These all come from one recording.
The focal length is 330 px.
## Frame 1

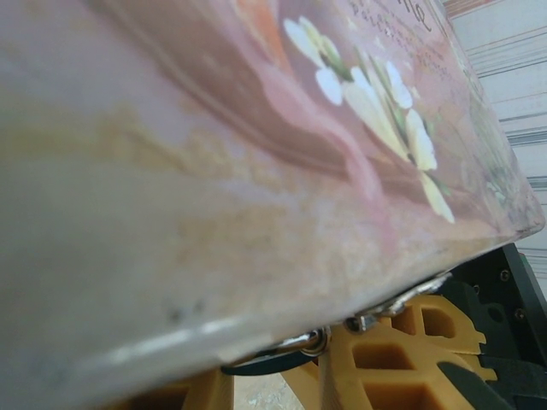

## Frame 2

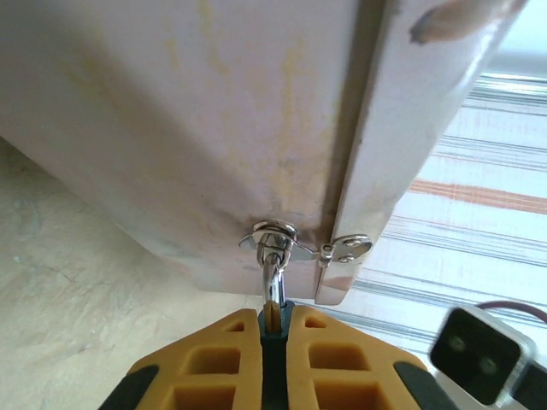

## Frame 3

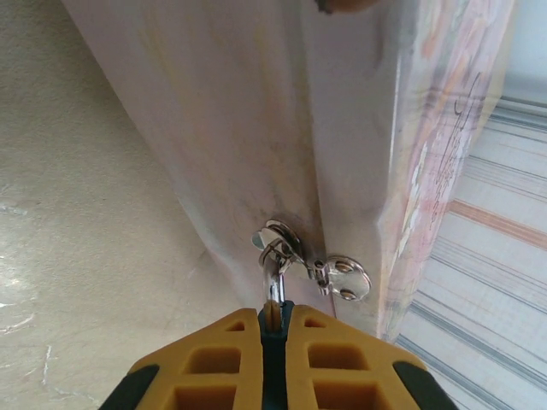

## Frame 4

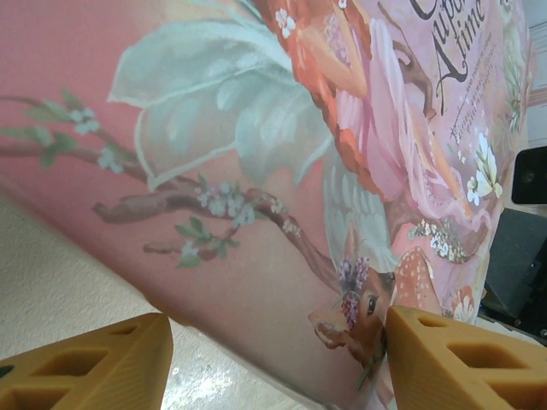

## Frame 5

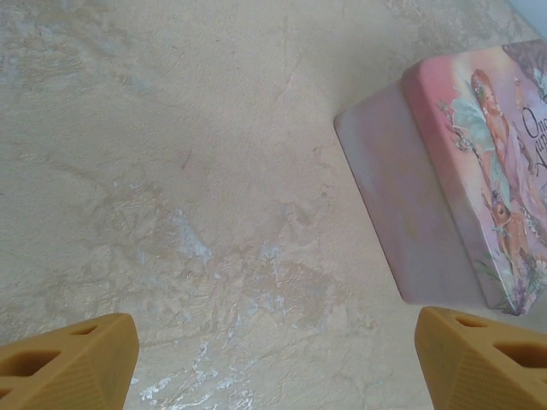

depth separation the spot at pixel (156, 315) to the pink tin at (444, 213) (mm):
41
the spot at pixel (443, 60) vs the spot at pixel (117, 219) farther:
spot at pixel (443, 60)
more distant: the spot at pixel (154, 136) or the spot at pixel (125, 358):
spot at pixel (154, 136)
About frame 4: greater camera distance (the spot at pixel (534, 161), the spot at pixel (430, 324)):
spot at pixel (534, 161)
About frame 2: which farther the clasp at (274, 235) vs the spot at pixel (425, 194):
spot at pixel (425, 194)
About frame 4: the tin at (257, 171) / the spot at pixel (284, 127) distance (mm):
12
